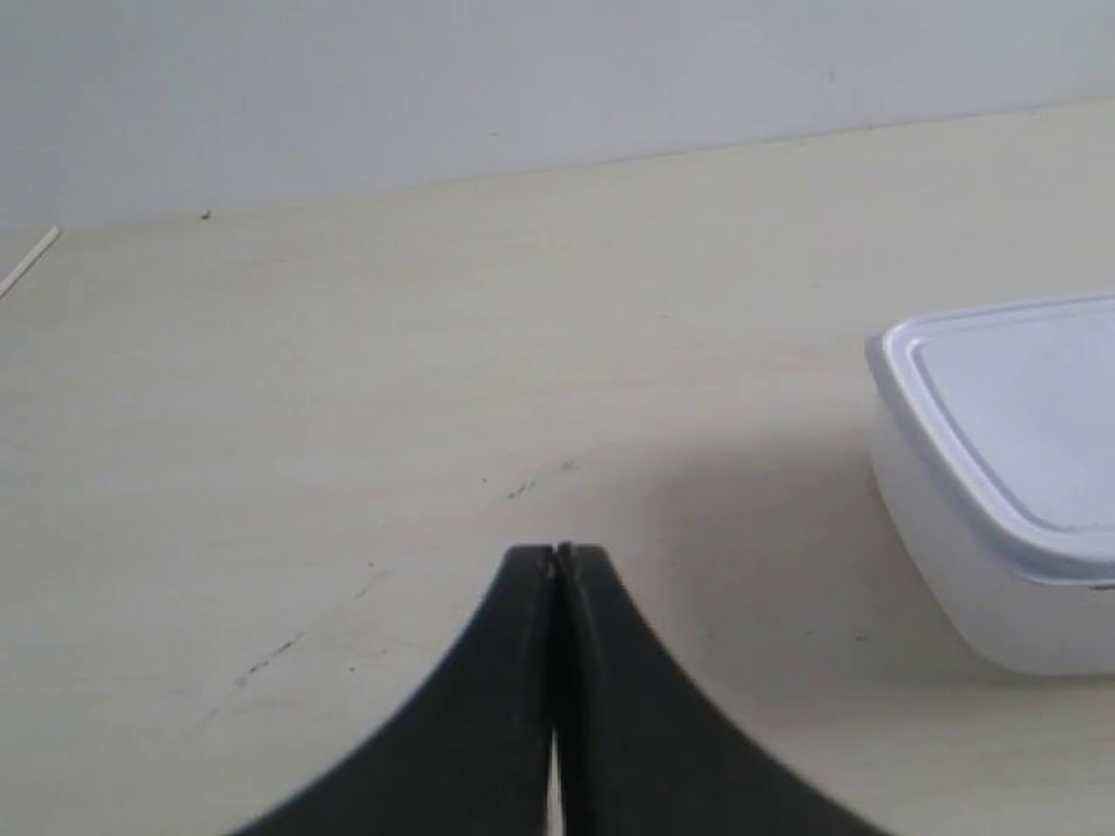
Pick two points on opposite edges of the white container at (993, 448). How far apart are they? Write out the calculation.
Physical size ≈ 12.9 cm
Edge pixels: (990, 309), (990, 657)
Size in pixels = 657 - 309 = 348 px
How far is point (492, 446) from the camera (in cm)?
40.3
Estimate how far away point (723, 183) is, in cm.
60.4
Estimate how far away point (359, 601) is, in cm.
33.6
